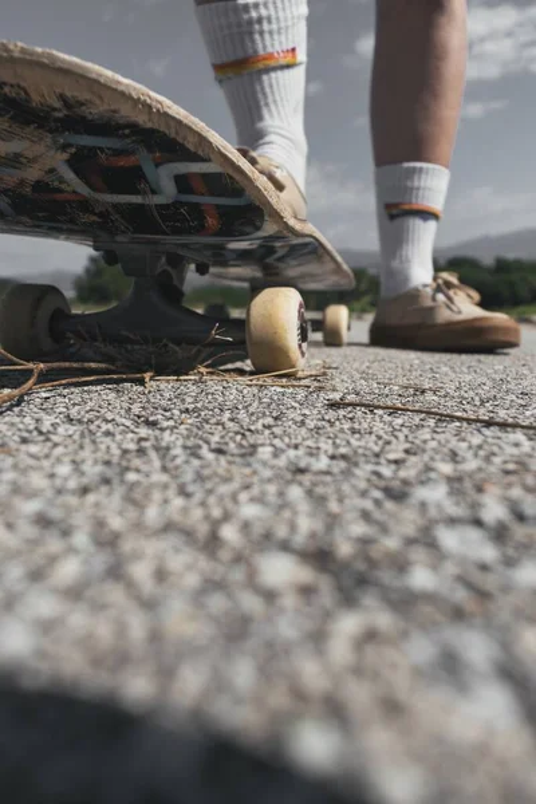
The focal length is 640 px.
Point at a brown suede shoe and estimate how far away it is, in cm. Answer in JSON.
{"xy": [442, 320], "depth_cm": 102.9}
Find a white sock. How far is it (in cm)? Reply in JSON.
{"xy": [409, 223], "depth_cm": 109.1}
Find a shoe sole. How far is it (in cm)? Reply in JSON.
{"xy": [450, 337], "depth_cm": 102.3}
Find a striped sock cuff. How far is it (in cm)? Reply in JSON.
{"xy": [412, 189], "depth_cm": 105.1}
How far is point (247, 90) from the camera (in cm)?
87.7
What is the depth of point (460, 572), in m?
0.37
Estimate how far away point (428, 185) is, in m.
1.05
